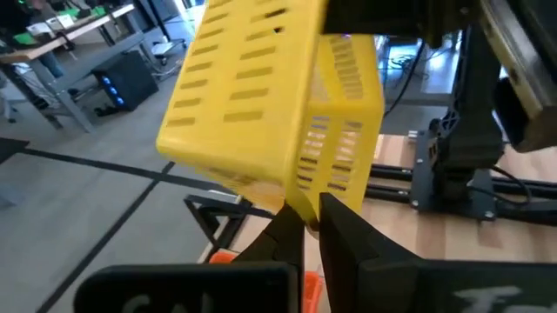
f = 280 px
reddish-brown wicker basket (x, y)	Not visible.
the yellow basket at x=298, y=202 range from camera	91 mm.
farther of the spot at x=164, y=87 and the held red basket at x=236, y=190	No held red basket visible.
